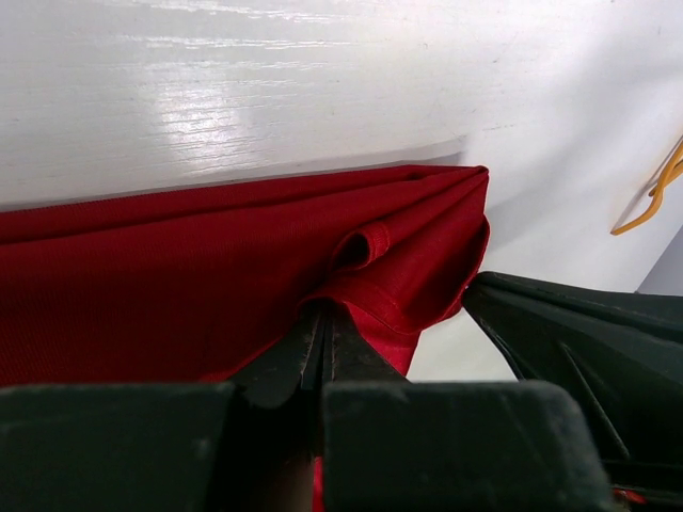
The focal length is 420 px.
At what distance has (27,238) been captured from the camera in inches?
3.02

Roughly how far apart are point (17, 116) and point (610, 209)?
36.2 centimetres

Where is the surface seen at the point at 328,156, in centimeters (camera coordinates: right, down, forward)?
(-0.5, -3.0, 11.7)

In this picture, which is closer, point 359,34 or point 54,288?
point 54,288

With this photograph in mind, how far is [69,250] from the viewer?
0.080 metres

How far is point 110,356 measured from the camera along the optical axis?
9.7cm

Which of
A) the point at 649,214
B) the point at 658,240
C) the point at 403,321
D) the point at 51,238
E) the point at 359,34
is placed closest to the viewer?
the point at 51,238

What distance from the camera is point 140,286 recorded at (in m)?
0.093

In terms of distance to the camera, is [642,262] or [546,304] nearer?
[546,304]

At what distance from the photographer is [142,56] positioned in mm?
77

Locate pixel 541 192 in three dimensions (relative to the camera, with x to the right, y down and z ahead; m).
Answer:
(0.105, -0.037, 0.221)

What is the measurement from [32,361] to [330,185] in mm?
81

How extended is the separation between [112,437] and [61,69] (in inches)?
2.67

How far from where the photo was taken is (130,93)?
0.259ft

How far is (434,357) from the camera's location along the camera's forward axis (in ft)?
0.852

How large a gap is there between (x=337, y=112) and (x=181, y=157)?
43 mm

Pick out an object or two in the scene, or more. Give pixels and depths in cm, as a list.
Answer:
- white bench [320, 86]: 10.4 cm
- red napkin [160, 267]: 9.3 cm

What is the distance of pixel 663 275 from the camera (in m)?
0.652
